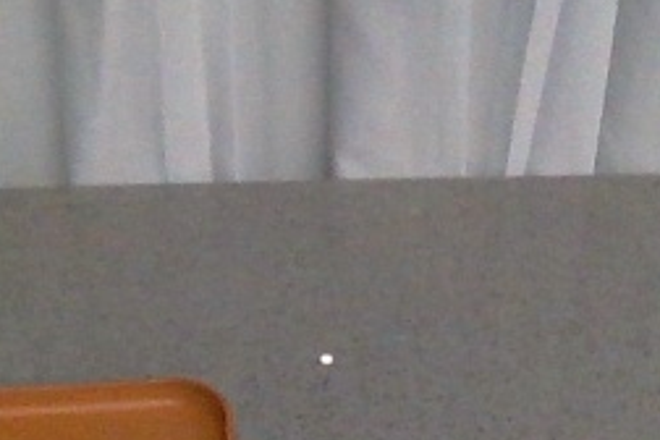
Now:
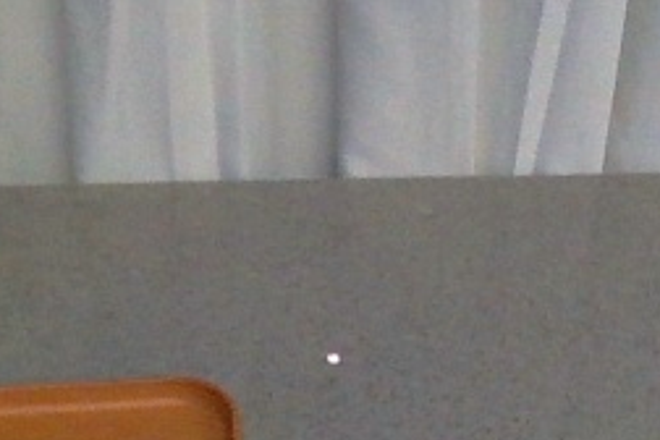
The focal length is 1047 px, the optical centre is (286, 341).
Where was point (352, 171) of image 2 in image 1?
[344, 173]
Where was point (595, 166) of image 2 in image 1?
[587, 167]
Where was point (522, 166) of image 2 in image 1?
[514, 167]
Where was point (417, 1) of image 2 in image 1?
[409, 3]
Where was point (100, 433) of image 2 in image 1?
[95, 435]
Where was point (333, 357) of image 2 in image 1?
[326, 358]
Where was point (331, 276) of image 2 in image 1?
[324, 277]
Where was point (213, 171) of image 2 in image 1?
[206, 173]
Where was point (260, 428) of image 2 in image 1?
[254, 429]
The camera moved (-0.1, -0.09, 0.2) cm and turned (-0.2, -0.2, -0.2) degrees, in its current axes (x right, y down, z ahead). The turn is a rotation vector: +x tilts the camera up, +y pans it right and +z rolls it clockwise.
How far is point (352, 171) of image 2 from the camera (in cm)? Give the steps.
Match in image 1: (344, 173)
Lens distortion: small
Corrected for the turn = (344, 173) rotated by (0.2, 0.2, 0.2) degrees = (348, 169)
Shift in x = 348 - 352 = -4 px, too small to triangulate
Depth by eye ≈ 72.7 cm
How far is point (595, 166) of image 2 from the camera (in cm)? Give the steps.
Match in image 1: (587, 167)
Lens distortion: small
Corrected for the turn = (587, 167) rotated by (0.2, 0.2, 0.2) degrees = (592, 164)
Shift in x = 592 - 595 = -3 px, too small to triangulate
Depth by eye ≈ 71.5 cm
